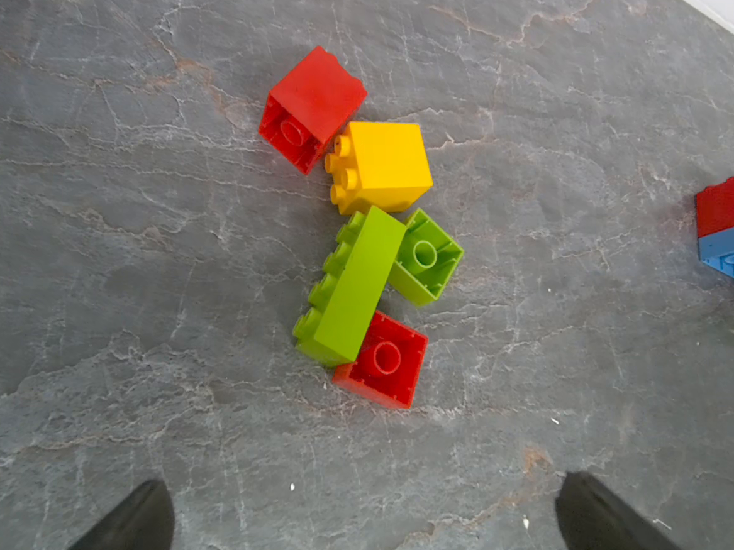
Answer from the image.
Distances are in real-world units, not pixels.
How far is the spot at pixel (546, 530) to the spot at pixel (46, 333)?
246 mm

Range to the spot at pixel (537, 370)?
Somewhere near 244 mm.

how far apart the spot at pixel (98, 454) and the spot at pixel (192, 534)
The distance is about 45 mm.

